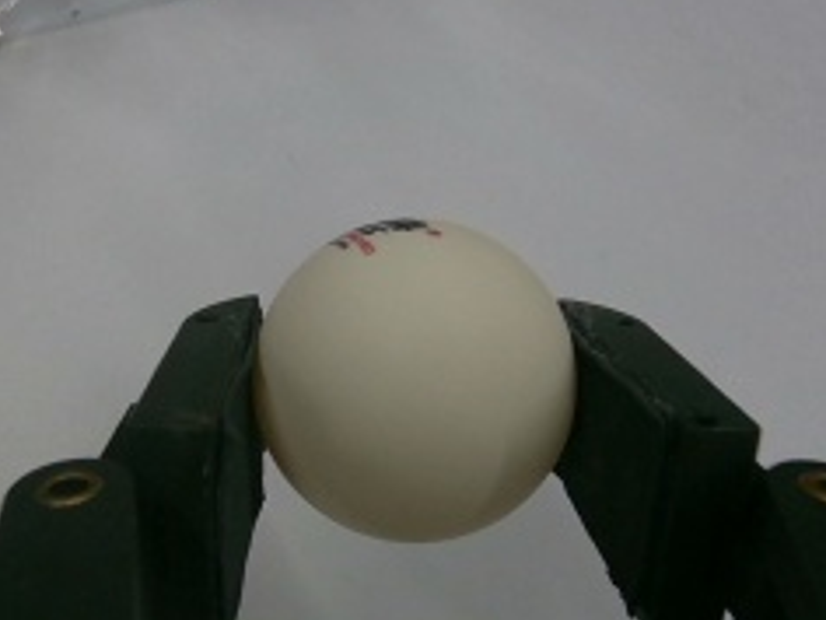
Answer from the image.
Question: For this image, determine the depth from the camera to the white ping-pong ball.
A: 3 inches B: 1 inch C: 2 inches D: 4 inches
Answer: A

